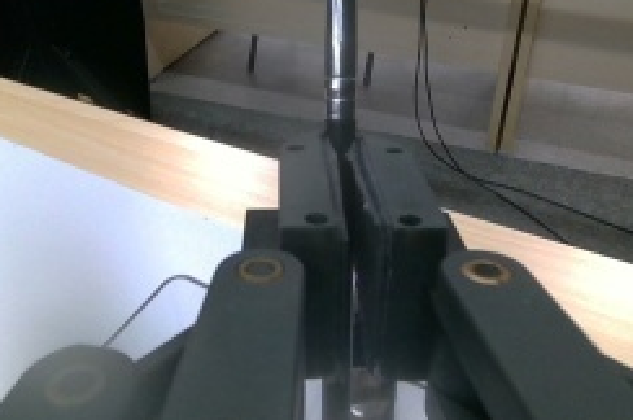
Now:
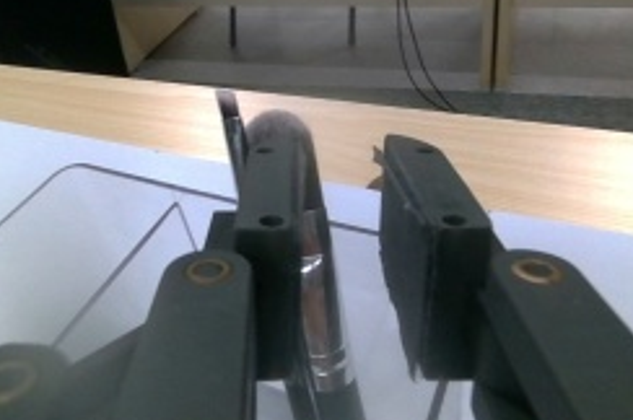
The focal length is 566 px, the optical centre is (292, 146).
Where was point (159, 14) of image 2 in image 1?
[183, 28]
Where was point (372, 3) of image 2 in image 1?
[392, 53]
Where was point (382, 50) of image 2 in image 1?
[396, 96]
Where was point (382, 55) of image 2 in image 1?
[395, 101]
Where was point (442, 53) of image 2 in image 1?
[453, 107]
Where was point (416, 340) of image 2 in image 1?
on the gripper
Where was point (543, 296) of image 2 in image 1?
on the gripper
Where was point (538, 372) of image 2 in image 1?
on the gripper
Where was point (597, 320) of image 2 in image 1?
on the gripper
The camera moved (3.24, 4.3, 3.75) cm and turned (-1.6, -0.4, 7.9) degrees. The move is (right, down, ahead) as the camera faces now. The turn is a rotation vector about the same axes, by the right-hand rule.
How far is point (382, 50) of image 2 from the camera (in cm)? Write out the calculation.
Same point in image 1: (396, 96)
Lens distortion: small
With the camera's turn undone = (396, 96) rotated by (1.6, 0.4, -7.9) degrees = (391, 66)
Disparity in y = 66 − 50 = 16 px
Pixels from centre = 66 − 146 = -80 px
Depth = (focal length × move down − pixels from centre × move ahead) ÷ disparity = (566 × 4.3 − (-80) × 3.75) ÷ 16 = (2433.8 − (-300)) ÷ 16 = 2733.8 ÷ 16 = 170.9 cm
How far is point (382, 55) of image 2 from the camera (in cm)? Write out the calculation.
Same point in image 1: (395, 101)
Lens distortion: small
With the camera's turn undone = (395, 101) rotated by (1.6, 0.4, -7.9) degrees = (391, 71)
Disparity in y = 71 − 55 = 16 px
Pixels from centre = 71 − 146 = -75 px
Depth = (focal length × move down − pixels from centre × move ahead) ÷ disparity = (566 × 4.3 − (-75) × 3.75) ÷ 16 = (2433.8 − (-281.25)) ÷ 16 = 2715.05 ÷ 16 = 169.7 cm
